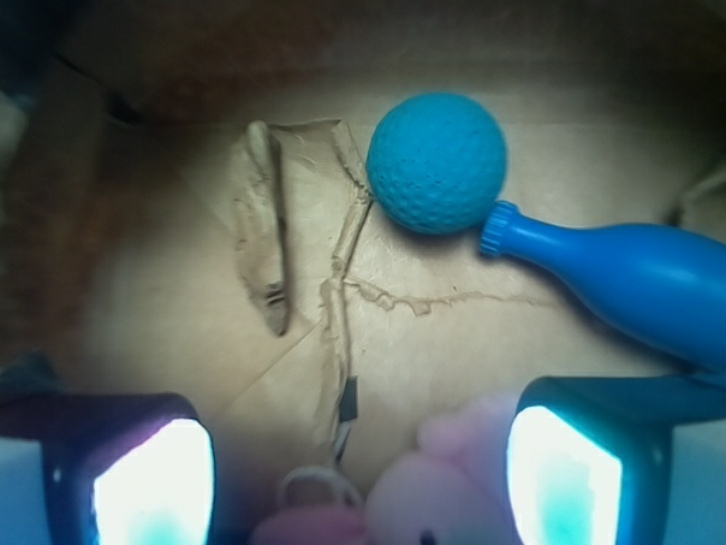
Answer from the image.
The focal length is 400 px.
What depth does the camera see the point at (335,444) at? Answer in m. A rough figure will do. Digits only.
0.12
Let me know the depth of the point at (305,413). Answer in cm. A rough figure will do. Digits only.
12
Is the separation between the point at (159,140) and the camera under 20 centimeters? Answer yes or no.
Yes
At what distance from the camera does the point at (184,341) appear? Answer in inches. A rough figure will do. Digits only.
5
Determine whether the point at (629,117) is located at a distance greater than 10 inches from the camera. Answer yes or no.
No
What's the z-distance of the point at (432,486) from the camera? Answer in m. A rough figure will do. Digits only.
0.10
